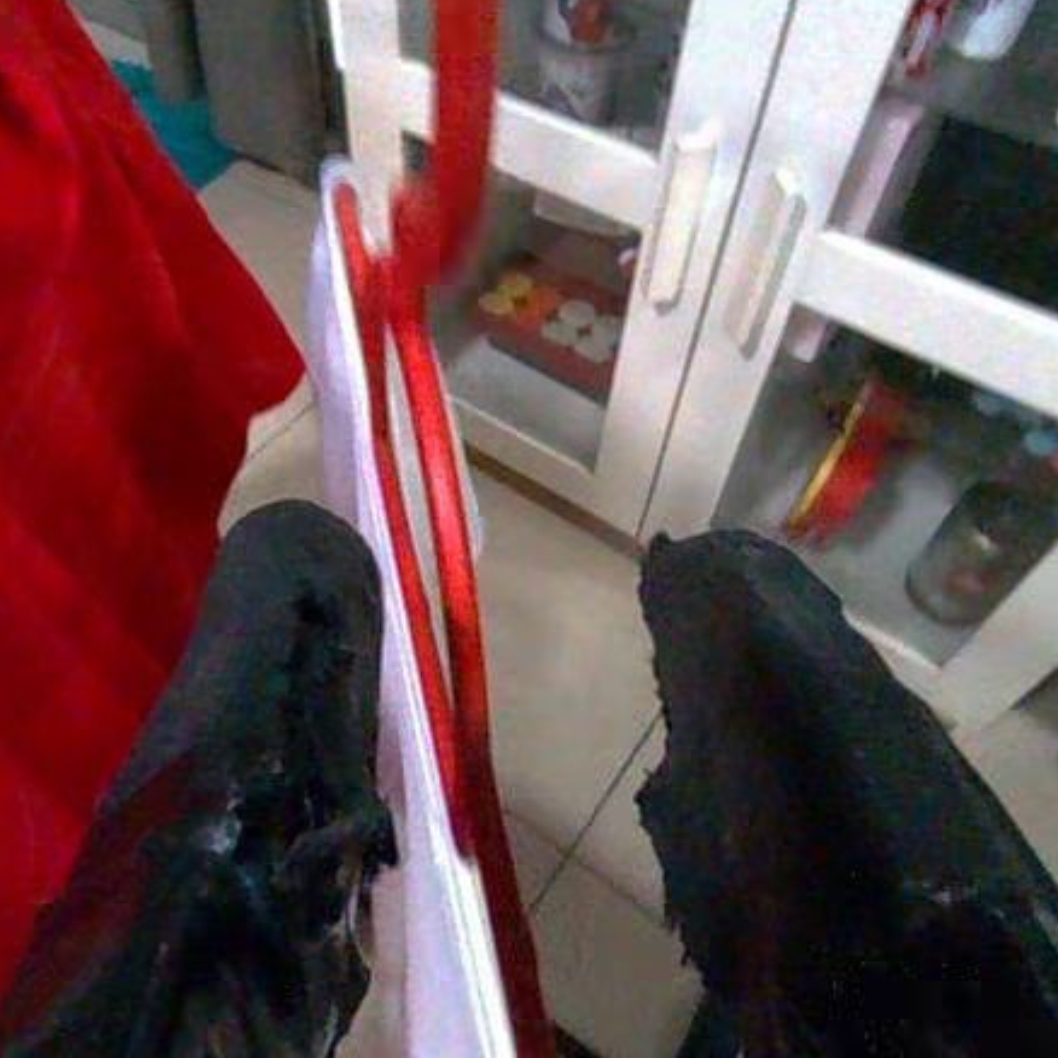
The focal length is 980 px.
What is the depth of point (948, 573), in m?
0.866
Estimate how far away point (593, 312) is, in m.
1.081
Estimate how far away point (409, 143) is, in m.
0.835
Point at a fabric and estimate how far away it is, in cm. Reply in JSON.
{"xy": [254, 846], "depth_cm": 6.2}
